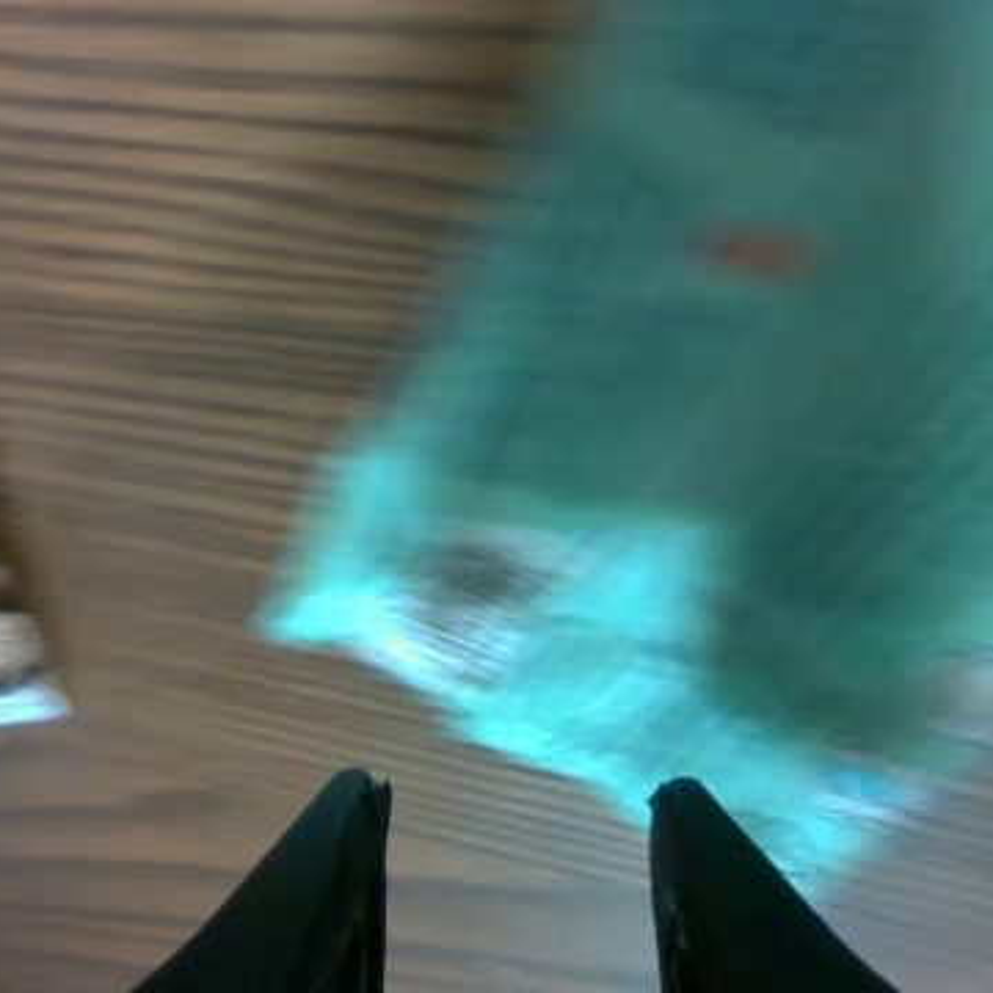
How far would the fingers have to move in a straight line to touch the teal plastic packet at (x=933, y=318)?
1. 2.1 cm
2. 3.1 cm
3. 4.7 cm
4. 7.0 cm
4.
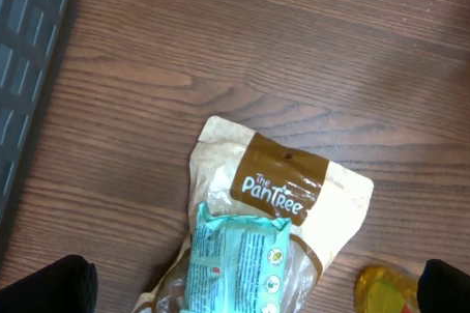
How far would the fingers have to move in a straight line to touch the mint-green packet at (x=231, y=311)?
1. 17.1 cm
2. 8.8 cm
1.
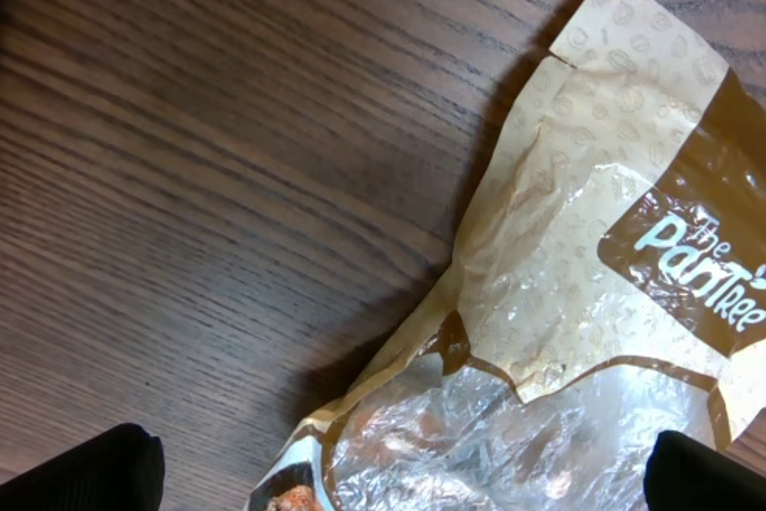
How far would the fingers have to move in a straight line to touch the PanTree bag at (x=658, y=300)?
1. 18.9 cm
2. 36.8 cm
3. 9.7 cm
3.
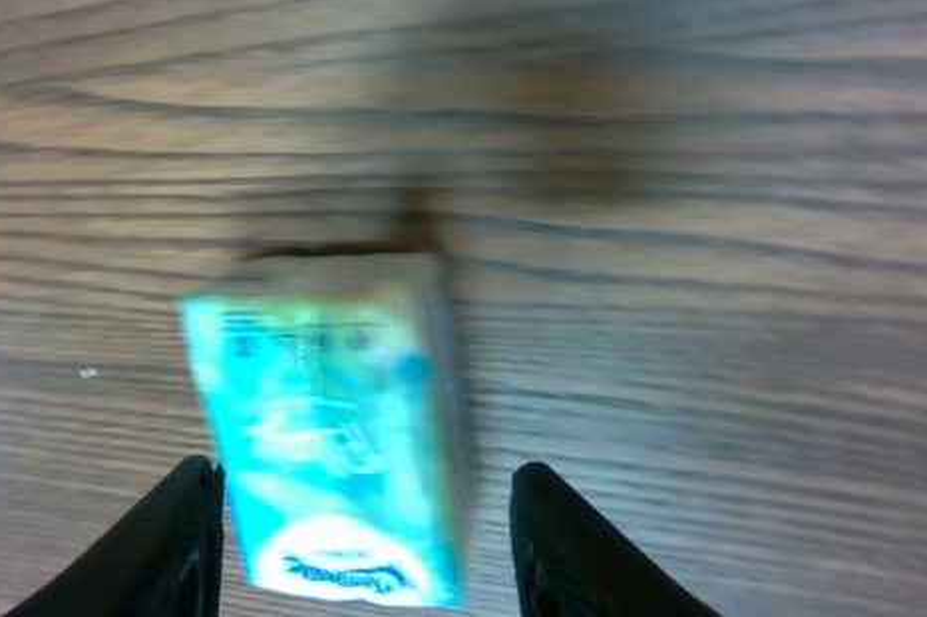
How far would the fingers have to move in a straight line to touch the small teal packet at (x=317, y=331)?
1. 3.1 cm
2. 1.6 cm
1.
